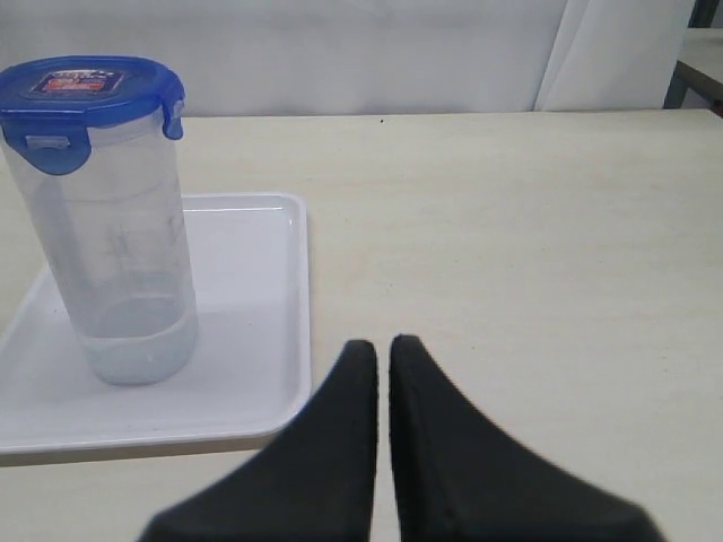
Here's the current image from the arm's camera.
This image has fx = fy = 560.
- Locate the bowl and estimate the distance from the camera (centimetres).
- not visible
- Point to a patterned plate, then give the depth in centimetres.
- can't see any patterned plate
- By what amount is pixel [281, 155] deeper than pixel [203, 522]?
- 58 centimeters
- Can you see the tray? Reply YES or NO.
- YES
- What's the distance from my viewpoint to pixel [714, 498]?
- 30 centimeters
